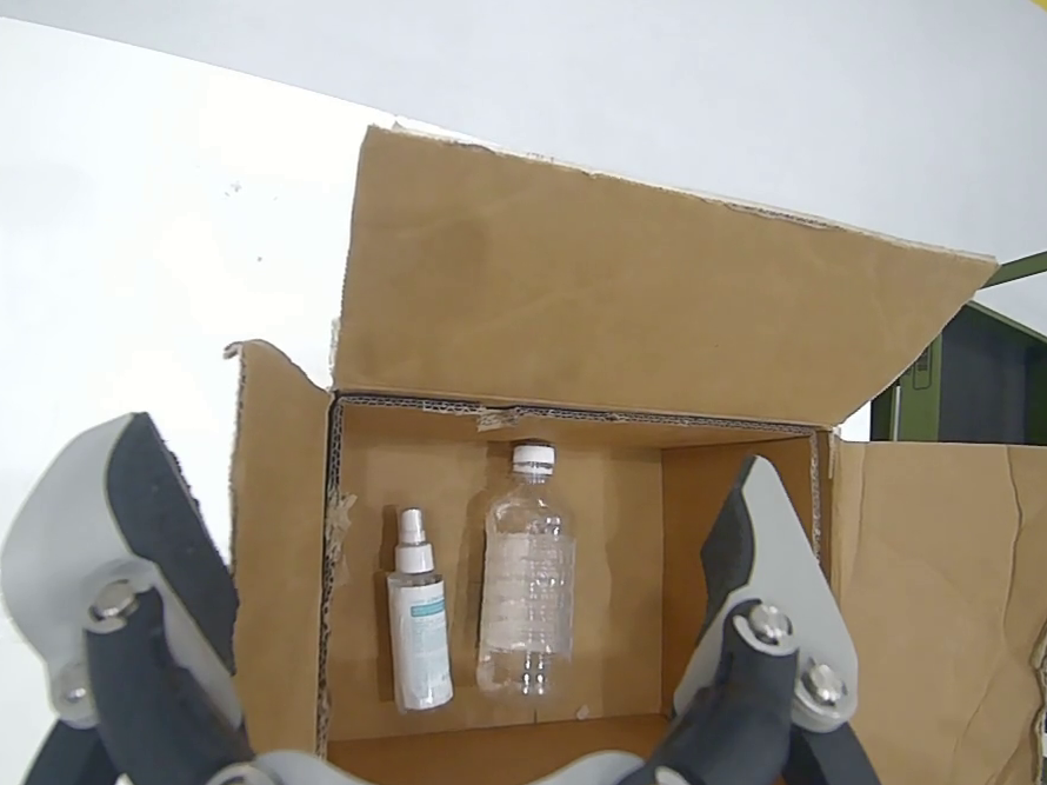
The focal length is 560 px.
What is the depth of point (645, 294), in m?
0.232
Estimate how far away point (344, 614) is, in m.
0.400
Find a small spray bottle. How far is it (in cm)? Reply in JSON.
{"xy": [418, 594], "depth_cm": 38.1}
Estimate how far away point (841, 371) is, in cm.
29.3
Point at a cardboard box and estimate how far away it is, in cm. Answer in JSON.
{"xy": [668, 336], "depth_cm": 25.5}
